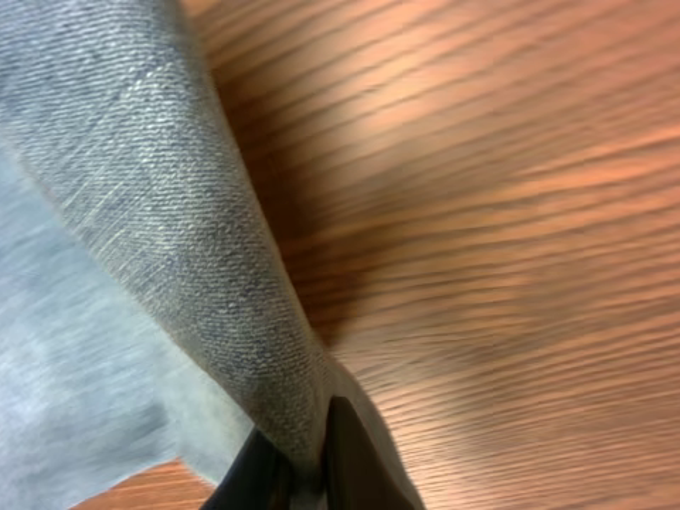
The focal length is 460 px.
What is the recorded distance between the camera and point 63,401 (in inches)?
8.70

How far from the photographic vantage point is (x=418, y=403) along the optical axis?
0.23 meters

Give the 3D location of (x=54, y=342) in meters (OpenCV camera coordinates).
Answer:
(-0.137, 0.042, 0.211)

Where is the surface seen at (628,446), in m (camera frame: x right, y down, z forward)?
(0.135, 0.090, 0.224)

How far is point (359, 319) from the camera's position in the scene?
0.746 ft

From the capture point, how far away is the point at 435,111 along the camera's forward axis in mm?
204

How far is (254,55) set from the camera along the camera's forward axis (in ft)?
0.68

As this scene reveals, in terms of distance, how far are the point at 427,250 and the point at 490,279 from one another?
3.2cm

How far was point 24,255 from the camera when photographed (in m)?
0.20

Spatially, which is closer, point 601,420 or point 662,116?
point 662,116

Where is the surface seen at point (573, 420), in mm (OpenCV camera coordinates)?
(110, 78, 225)

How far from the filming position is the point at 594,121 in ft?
0.65

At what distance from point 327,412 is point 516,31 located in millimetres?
182

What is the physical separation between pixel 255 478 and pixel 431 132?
176 mm

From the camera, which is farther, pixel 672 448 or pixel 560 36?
pixel 672 448

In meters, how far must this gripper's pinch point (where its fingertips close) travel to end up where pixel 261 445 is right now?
0.03

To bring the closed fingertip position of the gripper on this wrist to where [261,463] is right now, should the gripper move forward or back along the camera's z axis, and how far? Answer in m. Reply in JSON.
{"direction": "back", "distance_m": 0.031}

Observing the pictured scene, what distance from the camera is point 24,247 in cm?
20.4

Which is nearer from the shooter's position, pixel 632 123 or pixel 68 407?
pixel 632 123

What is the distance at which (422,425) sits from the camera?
0.23m

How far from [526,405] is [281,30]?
21.0 cm

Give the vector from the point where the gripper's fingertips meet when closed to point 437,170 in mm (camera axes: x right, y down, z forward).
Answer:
(50, -72, 114)

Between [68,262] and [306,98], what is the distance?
133 millimetres

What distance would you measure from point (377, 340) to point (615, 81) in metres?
0.15

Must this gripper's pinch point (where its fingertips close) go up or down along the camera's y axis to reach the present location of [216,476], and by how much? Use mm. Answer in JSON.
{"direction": "down", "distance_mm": 75}
